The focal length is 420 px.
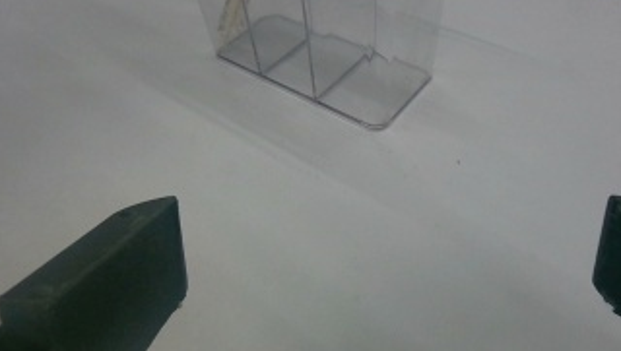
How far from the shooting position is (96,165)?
0.23 metres

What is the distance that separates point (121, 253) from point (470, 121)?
0.19m

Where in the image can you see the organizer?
[326, 30]

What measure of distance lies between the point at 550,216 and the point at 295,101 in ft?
0.47

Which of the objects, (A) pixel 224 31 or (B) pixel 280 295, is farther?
(A) pixel 224 31

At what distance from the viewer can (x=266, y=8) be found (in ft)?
0.69

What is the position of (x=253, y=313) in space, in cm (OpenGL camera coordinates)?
(-2.1, -5.3, -16.3)

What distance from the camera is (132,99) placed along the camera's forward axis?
0.26 m

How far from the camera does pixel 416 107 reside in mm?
226

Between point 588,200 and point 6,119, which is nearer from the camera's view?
point 588,200

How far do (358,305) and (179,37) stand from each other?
224 mm

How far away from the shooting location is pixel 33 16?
13.18 inches

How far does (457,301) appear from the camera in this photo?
15.5cm

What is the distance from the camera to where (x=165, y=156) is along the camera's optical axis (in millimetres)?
223

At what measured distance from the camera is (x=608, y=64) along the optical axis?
23.2cm

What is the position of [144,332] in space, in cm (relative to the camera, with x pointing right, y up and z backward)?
(-3.0, -2.8, -7.8)

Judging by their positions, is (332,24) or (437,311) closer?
(437,311)

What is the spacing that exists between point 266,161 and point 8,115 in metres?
0.16
